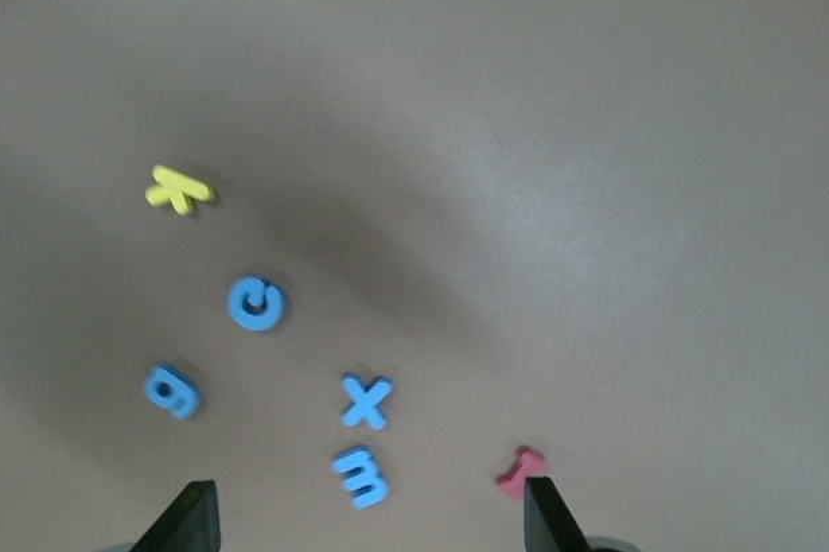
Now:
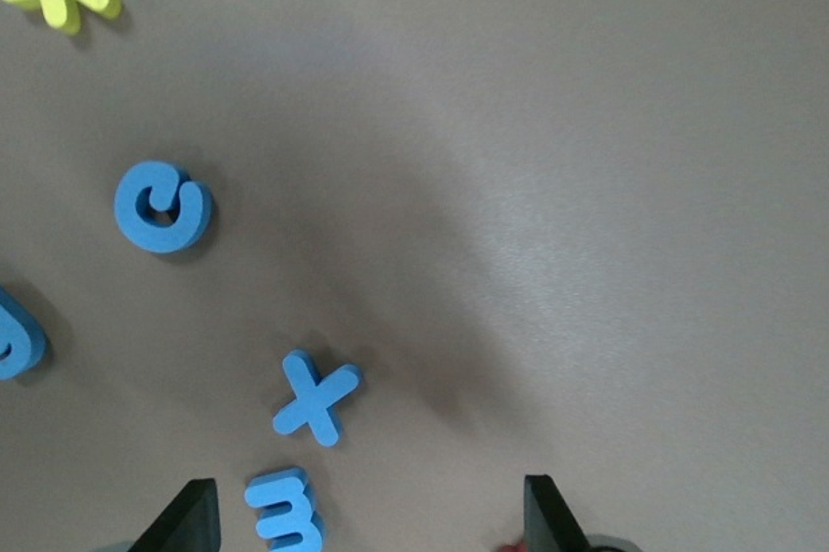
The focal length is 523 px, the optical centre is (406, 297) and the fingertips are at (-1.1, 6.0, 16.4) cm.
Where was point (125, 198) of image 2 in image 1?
[234, 302]
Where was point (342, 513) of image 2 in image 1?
[396, 469]
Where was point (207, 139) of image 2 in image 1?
[276, 257]
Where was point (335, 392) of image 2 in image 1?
[378, 396]
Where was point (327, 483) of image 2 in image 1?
[384, 452]
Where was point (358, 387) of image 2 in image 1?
[392, 390]
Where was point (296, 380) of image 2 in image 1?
[353, 392]
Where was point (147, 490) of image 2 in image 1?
[273, 473]
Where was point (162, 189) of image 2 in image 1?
[254, 293]
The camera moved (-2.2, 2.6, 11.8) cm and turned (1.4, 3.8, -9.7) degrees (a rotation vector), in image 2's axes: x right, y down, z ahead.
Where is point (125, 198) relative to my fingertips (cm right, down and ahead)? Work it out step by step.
Same point in image 1: (234, 302)
Lens distortion: small
Corrected for the turn = (234, 302) rotated by (-1.4, -3.8, 9.7) degrees = (195, 282)
Shift in y = 282 - 198 = 84 px
Pixels from centre = 282 - 297 = -15 px
Depth = (focal length * move down - pixels from centre * move ahead) / shift = (523 * 2.6 - (-15) * 11.8) / 84 = (1359.8 - (-177)) / 84 = 1536.8 / 84 = 18.3 cm
Right of the camera = (x - centre x) * depth / focal length = (125 - 406) * 18.3 / 523 = -9.8 cm
Down from the camera = (y - centre y) * depth / focal length = (198 - 297) * 18.3 / 523 = -3.5 cm
From the fingertips = (right, down, depth) - fingertips = (-9.8, -3.5, 18.3) - (-1.1, 6.0, 16.4) = (-8.7, -9.5, 1.9) cm
Between the fingers? no
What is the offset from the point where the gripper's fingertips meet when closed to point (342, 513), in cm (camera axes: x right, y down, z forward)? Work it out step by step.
Same point in image 1: (396, 469)
Lens distortion: small
Corrected for the turn = (396, 469) rotated by (-1.4, -3.8, 9.7) degrees = (331, 477)
Shift in y = 477 - 513 = -36 px
Pixels from centre = 477 - 297 = 180 px
Depth = (focal length * move down - pixels from centre * move ahead) / shift = (523 * 2.6 - 180 * 11.8) / (-36) = (1359.8 - 2124) / (-36) = -764.2 / (-36) = 21.2 cm
Right of the camera = (x - centre x) * depth / focal length = (342 - 406) * 21.2 / 523 = -2.6 cm
Down from the camera = (y - centre y) * depth / focal length = (513 - 297) * 21.2 / 523 = 8.8 cm
From the fingertips = (right, down, depth) - fingertips = (-2.6, 8.8, 21.2) - (-1.1, 6.0, 16.4) = (-1.5, 2.8, 4.8) cm
Between the fingers? no
